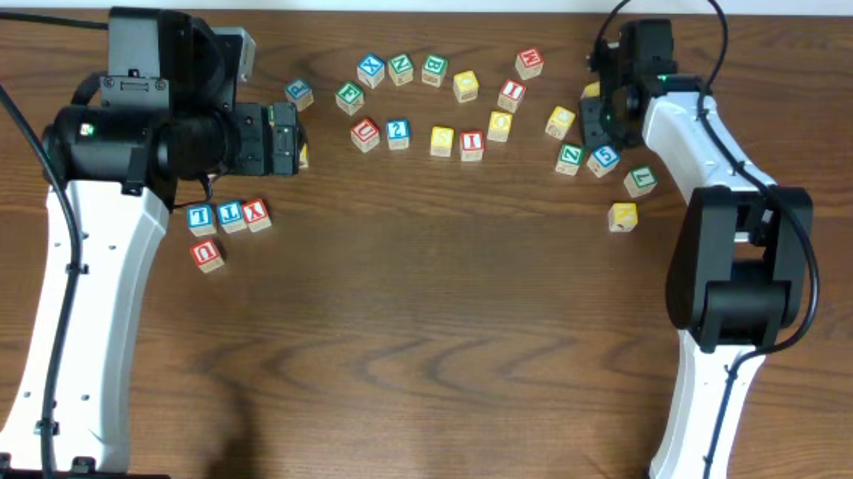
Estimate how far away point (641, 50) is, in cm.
77.6
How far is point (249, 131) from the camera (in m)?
0.616
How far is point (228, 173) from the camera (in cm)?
63.0
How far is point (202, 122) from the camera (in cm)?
56.8
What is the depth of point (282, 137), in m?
0.631
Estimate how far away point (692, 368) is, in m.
0.613
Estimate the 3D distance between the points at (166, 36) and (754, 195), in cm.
48.2
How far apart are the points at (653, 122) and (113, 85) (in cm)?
51.0
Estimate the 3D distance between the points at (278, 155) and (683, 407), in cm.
44.5
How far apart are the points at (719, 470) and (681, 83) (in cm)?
39.0
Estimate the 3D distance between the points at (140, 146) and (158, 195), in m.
0.036
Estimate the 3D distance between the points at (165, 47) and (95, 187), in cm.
13.1
